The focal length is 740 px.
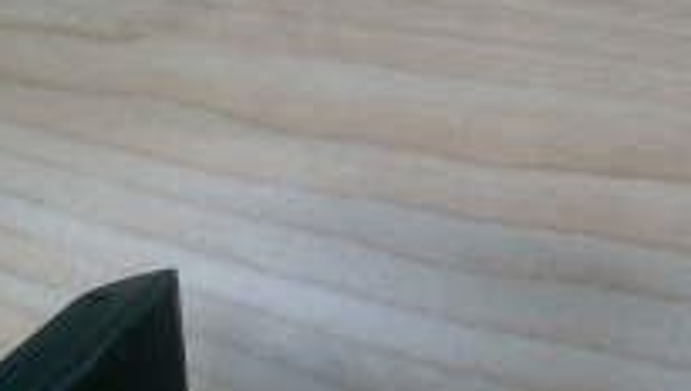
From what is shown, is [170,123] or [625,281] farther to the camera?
[170,123]

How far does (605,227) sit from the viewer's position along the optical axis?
118 millimetres

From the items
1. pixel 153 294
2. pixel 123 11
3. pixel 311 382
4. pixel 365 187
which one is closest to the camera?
pixel 153 294

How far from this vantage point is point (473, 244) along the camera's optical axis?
0.12 m

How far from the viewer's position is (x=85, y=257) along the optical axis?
0.13 m

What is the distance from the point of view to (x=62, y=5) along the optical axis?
176 millimetres

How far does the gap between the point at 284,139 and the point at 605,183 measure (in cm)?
5.9

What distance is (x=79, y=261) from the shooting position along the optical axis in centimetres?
13.3

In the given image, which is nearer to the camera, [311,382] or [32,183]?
[311,382]

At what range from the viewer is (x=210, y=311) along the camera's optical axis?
12.2 centimetres

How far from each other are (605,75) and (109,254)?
3.78 inches

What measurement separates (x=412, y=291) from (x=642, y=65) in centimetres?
6.3

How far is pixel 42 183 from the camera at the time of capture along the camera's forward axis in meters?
0.14

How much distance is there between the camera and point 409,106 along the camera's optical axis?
14.1cm

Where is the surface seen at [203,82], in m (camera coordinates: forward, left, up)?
(0.154, 0.028, 0.022)

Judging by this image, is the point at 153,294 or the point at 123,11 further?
the point at 123,11

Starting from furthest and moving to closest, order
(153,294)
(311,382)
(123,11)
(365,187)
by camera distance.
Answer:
(123,11)
(365,187)
(311,382)
(153,294)

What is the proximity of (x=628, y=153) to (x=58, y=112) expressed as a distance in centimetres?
11.1

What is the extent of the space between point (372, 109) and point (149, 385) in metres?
0.07

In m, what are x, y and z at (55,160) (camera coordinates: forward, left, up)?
(0.148, 0.055, 0.006)

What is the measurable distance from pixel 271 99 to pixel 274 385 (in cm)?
6.0

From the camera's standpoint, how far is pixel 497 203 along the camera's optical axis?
124 millimetres

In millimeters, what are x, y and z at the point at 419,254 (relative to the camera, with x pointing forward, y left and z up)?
(121, -13, -10)
